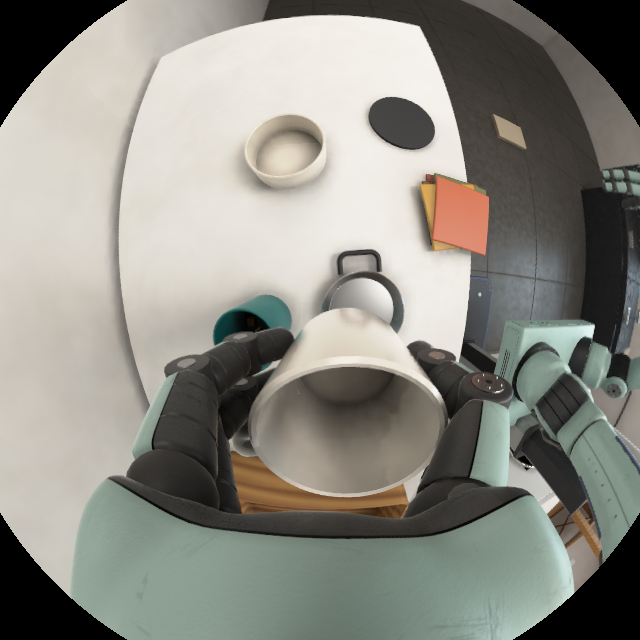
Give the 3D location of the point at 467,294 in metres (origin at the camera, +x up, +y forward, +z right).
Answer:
(0.054, 0.402, 0.311)

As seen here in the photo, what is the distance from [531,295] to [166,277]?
226.1 centimetres

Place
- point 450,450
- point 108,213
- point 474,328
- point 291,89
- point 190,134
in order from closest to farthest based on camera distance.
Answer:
point 450,450 < point 291,89 < point 190,134 < point 108,213 < point 474,328

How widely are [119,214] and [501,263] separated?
2.043 m

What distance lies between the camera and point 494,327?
1353 mm

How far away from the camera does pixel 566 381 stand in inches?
9.35

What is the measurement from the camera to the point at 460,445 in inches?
2.04

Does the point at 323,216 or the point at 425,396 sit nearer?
the point at 425,396

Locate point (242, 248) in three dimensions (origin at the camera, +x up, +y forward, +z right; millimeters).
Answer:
(137, 398, -148)

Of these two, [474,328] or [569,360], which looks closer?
[569,360]

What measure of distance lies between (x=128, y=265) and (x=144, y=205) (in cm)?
15.5

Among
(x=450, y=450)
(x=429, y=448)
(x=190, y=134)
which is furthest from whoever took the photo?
(x=190, y=134)

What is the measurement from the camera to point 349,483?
10.4 cm

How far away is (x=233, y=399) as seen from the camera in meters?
0.116

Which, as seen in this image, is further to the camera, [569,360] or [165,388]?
[569,360]

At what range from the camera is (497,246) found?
3.950ft

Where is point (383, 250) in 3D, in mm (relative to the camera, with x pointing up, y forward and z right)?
(128, 390, 117)

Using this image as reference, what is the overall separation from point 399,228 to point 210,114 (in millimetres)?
502

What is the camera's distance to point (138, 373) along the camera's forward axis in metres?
0.514

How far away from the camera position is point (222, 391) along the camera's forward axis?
0.321 ft

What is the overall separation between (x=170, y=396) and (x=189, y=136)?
1.894 ft

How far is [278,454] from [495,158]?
209.4cm

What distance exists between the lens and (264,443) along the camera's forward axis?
0.097m
